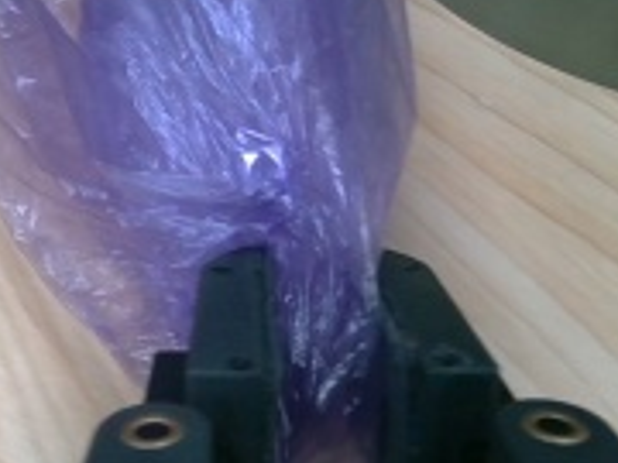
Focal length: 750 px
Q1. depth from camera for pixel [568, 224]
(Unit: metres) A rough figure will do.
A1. Approx. 0.14m.

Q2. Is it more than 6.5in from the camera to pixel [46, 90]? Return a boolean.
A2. False

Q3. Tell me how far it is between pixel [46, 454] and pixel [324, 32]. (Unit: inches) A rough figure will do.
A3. Approx. 3in.

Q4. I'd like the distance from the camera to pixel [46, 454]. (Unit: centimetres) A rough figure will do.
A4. Approx. 11cm.

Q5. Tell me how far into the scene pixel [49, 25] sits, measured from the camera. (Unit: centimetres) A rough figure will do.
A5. Approx. 13cm.

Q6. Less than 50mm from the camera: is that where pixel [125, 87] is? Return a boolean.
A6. False

